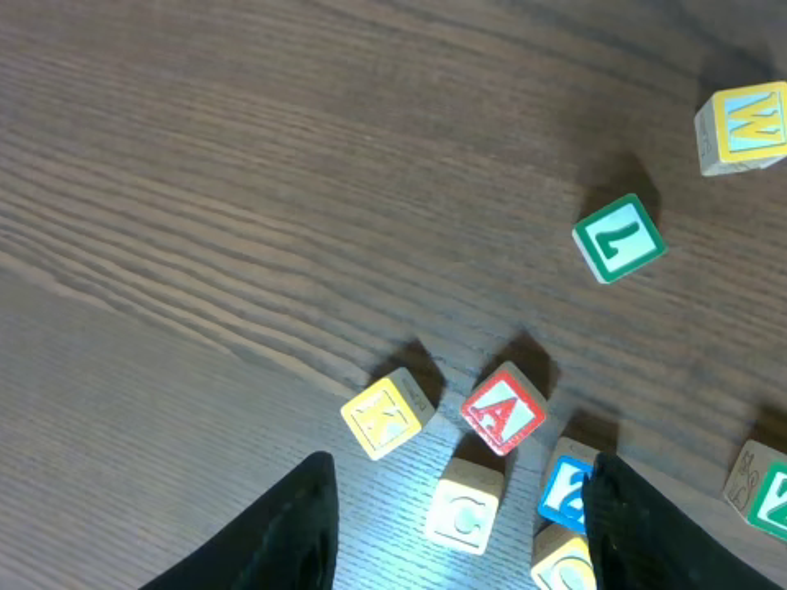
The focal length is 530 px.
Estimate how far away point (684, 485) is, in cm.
25.7
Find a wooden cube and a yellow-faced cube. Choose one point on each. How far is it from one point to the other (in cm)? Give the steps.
Wooden cube: pixel (389, 412), depth ~ 25.0 cm
Yellow-faced cube: pixel (464, 502), depth ~ 24.4 cm
Gap in the image plane ~ 5.4 cm
Depth gap = 25.0 - 24.4 = 0.6 cm
Total distance = sqrt(gap in the image plane**2 + depth gap**2) = sqrt(5.4**2 + 0.6**2) = 5.4 cm
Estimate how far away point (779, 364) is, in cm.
24.8
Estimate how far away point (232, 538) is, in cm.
6.7
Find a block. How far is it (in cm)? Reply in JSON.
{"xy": [782, 497], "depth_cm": 22.1}
